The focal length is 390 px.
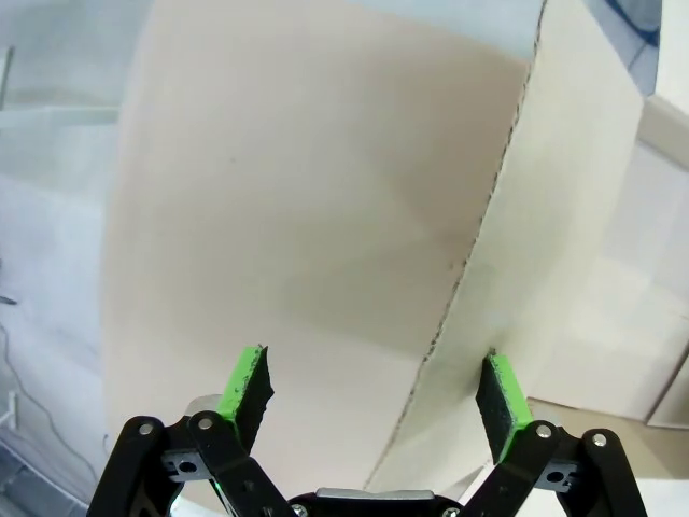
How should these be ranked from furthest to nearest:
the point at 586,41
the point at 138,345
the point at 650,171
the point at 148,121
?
the point at 138,345 → the point at 148,121 → the point at 650,171 → the point at 586,41

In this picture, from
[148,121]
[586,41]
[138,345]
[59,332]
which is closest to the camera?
[586,41]

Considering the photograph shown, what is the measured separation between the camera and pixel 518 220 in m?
0.125

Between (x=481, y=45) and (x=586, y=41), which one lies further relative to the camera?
(x=481, y=45)

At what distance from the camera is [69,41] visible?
42.91 inches

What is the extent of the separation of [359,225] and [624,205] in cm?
22.0

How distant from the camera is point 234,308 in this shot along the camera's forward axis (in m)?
0.339

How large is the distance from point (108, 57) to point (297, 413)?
1402 mm

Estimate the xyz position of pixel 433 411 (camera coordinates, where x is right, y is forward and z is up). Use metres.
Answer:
(0.036, 0.146, -0.059)

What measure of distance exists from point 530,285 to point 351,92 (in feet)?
0.659

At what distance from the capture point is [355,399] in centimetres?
34.8

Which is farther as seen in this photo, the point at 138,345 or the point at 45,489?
the point at 45,489

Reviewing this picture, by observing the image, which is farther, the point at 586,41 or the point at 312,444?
the point at 312,444

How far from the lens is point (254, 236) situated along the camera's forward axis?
0.316 m

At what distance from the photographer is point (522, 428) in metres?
0.098

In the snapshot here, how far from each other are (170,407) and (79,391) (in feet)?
5.696

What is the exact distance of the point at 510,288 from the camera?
135 millimetres

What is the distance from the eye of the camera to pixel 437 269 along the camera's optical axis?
30.0 centimetres

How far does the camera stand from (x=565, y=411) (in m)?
0.313

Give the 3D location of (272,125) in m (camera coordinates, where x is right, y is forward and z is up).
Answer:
(-0.055, 0.287, 0.108)

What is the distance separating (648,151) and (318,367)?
343mm

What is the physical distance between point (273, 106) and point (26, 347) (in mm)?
2222

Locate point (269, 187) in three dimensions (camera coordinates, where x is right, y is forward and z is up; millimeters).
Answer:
(-59, 302, 60)
